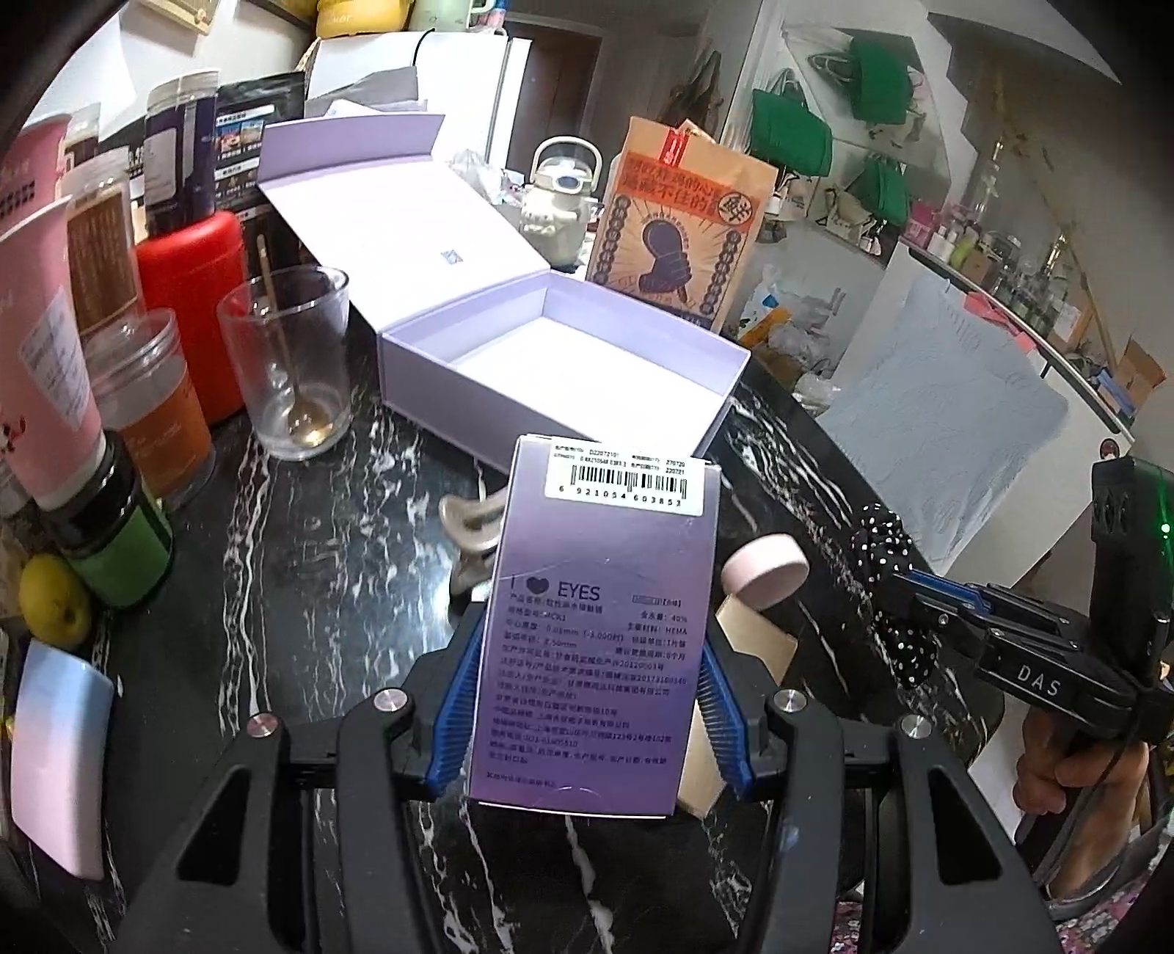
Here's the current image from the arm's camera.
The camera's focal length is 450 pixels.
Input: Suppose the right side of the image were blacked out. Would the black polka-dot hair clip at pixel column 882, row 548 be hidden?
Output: yes
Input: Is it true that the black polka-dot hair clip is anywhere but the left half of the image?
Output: yes
